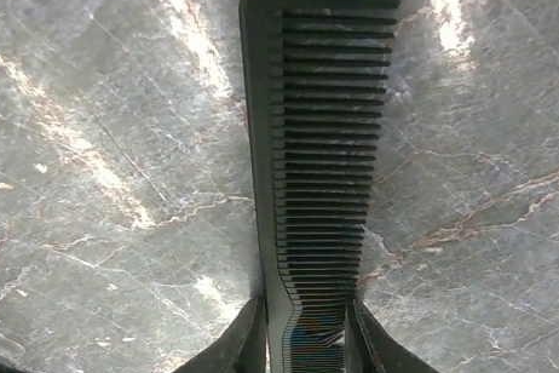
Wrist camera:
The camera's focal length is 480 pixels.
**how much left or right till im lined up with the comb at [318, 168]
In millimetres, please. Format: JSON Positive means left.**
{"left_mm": -3}

